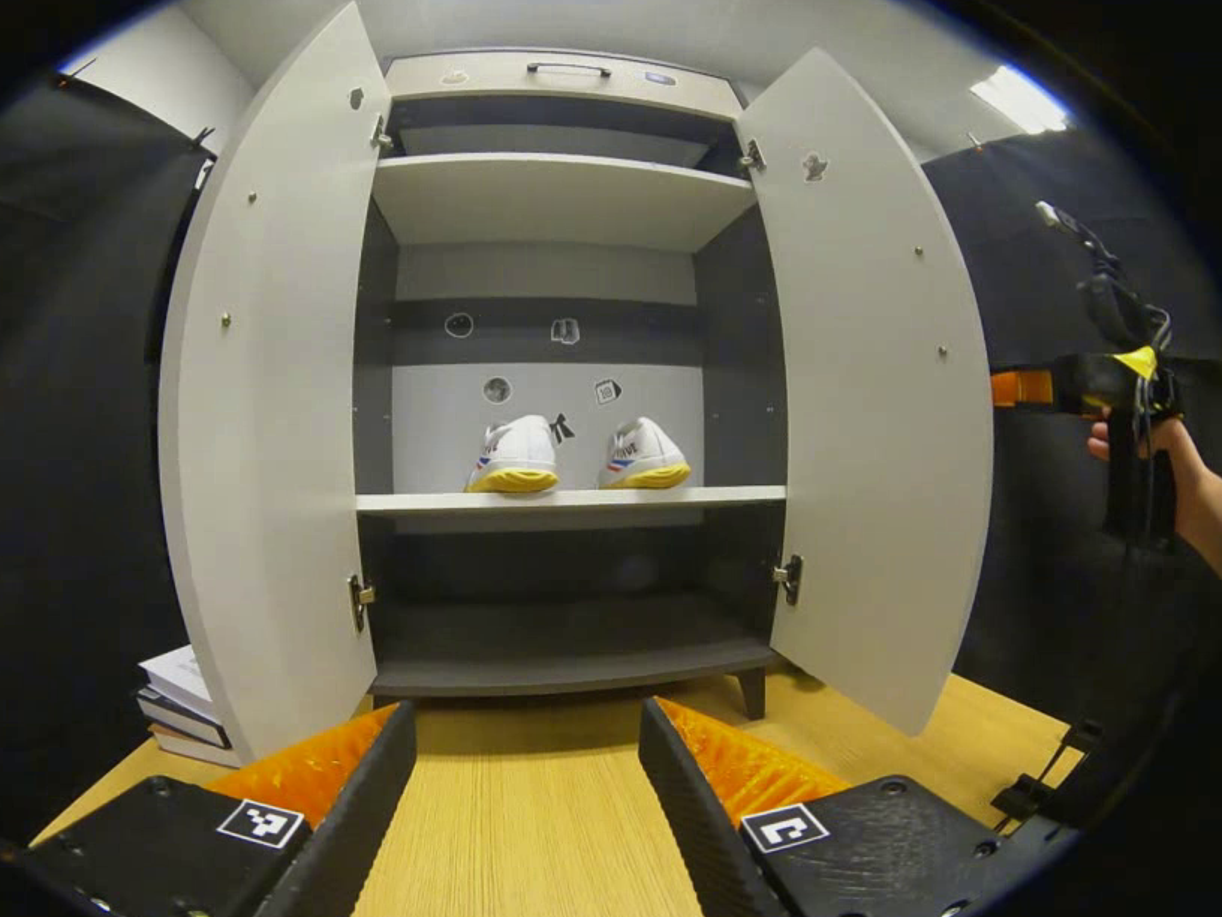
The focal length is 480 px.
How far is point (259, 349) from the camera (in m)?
0.240
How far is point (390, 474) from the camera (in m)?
0.650
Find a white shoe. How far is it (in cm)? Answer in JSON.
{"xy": [514, 468], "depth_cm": 41.7}
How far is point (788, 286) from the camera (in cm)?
42.0
